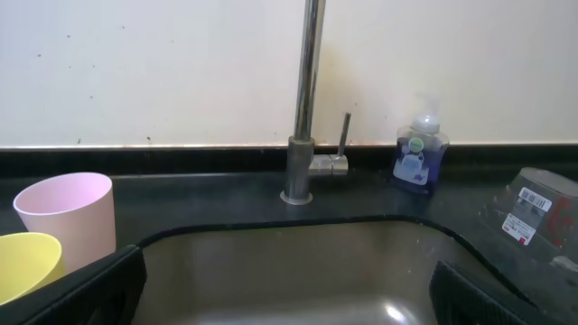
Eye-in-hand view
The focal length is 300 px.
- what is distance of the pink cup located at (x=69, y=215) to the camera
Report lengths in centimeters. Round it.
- Roughly 25 cm.
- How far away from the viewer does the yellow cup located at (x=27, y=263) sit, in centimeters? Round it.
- Roughly 22 cm.
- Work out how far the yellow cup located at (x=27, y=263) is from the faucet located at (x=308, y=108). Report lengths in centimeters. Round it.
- Roughly 32 cm.
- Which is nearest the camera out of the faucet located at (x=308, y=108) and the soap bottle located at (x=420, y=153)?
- The faucet.
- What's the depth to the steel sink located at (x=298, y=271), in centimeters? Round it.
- Roughly 41 cm.
